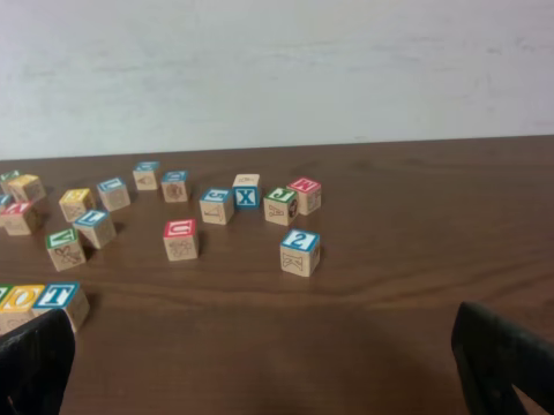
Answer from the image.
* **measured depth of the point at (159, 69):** 0.559 metres
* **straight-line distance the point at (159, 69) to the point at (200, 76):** 0.062 metres
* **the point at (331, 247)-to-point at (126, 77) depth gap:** 0.179 metres
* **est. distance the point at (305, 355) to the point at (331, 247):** 0.132 metres
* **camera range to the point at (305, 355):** 0.279 metres
